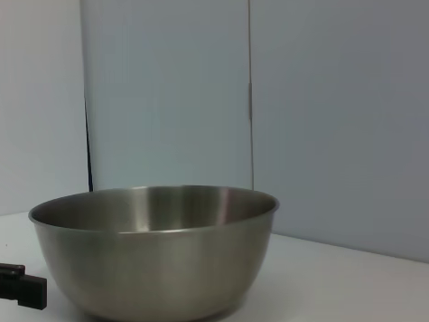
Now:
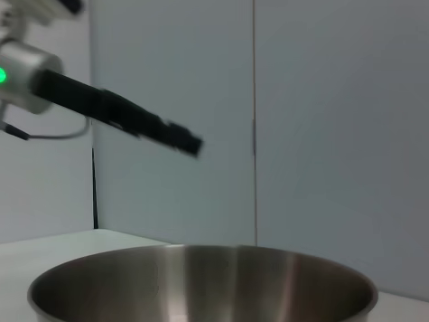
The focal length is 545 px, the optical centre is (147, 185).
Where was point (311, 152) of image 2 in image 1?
[308, 115]
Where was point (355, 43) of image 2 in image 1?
[353, 1]
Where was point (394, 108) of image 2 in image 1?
[393, 67]
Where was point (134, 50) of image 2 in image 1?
[126, 15]
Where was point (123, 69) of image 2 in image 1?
[115, 35]
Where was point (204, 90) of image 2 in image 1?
[199, 55]
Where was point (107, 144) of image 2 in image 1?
[101, 114]
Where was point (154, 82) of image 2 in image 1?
[148, 48]
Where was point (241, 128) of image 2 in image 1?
[237, 93]
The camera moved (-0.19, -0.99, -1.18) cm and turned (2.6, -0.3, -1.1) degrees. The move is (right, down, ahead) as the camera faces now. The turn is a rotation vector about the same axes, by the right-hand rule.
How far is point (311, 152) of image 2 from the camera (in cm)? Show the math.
Same point in image 1: (308, 115)
Lens distortion: small
Corrected for the turn = (308, 115) rotated by (-2.6, 0.3, 1.1) degrees = (311, 143)
Parallax in y = 143 - 152 = -9 px, too small to triangulate
Estimated depth ≈ 66.7 cm
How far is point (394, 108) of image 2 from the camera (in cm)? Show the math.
Same point in image 1: (393, 67)
Lens distortion: small
Corrected for the turn = (393, 67) rotated by (-2.6, 0.3, 1.1) degrees = (396, 97)
Parallax in y = 97 - 108 = -11 px
Pixels from centre = 97 - 185 = -88 px
Depth = (focal length × move down - pixels from centre × move ahead) / parallax = (545 × (-0.99) - (-88) × (-1.18)) / (-11) = (-539.55 - 103.84) / (-11) = -643.39 / (-11) = 58.5 cm
